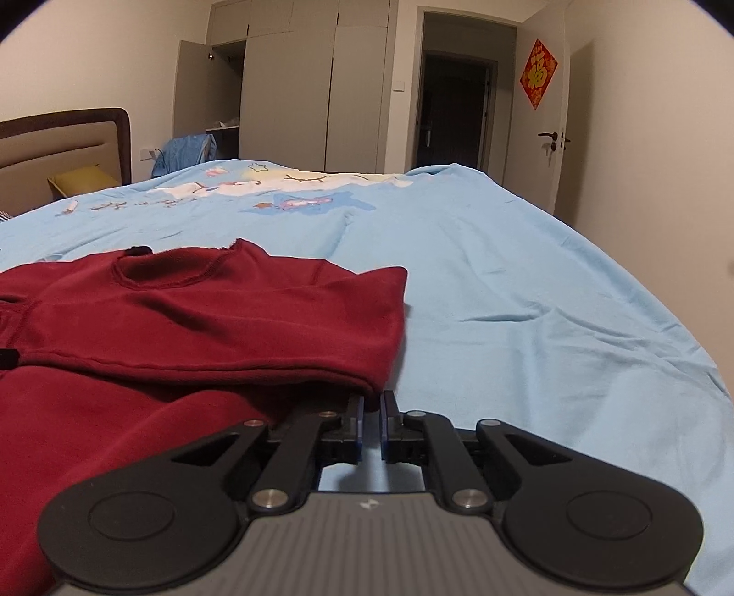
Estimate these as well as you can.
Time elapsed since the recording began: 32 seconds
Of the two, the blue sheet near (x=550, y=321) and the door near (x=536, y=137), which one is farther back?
the door
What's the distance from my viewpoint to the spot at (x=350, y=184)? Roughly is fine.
0.96 m
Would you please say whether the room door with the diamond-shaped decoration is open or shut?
It is open.
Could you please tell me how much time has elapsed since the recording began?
32 seconds
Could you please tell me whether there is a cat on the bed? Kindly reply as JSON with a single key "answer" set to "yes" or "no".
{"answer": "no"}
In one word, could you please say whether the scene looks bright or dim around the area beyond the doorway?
Dim
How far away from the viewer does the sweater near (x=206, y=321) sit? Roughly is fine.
0.21 m
